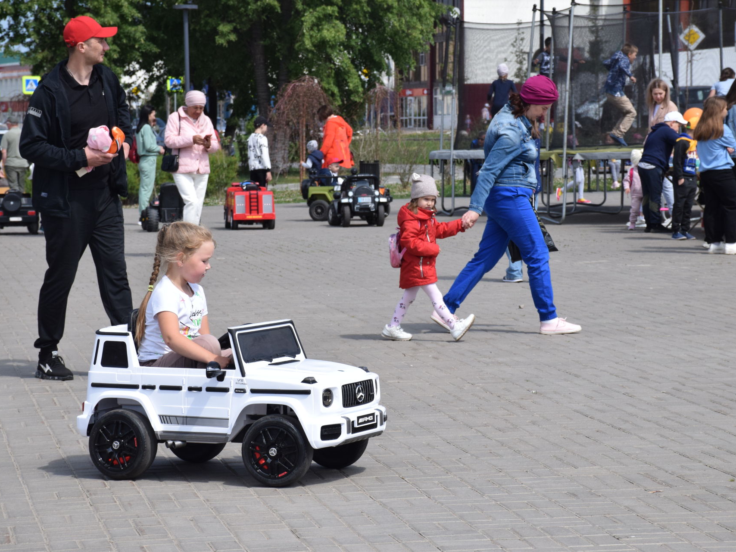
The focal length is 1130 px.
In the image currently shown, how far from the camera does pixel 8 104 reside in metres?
69.4

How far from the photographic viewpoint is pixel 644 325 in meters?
9.39

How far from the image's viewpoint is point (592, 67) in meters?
20.1

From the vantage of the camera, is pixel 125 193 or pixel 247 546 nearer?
pixel 247 546

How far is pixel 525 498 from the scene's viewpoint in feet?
15.4

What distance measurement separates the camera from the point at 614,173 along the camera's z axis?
2895 cm

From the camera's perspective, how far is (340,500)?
473 cm

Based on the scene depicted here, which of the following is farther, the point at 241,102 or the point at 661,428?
the point at 241,102

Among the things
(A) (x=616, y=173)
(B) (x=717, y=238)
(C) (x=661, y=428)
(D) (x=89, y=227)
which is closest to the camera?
(C) (x=661, y=428)

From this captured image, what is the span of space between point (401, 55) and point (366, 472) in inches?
1585

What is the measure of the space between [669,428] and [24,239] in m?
14.7

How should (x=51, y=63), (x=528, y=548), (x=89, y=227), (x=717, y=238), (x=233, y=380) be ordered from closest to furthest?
(x=528, y=548) → (x=233, y=380) → (x=89, y=227) → (x=717, y=238) → (x=51, y=63)

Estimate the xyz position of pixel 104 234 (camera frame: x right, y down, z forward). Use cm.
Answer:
(-169, -27, 729)

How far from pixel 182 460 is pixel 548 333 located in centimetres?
428

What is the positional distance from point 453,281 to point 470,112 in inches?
389

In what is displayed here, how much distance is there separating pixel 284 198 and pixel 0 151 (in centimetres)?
939

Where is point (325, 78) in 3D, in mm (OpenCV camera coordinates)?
(-1557, -7254, 41478)

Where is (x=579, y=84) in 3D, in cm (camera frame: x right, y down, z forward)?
(377, -342, 2012)

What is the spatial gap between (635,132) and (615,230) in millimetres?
2192

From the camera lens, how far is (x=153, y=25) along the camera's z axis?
43579 millimetres

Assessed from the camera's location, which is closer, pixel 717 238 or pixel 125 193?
pixel 125 193

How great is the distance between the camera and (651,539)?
164 inches

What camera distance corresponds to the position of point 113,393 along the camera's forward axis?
5085 mm
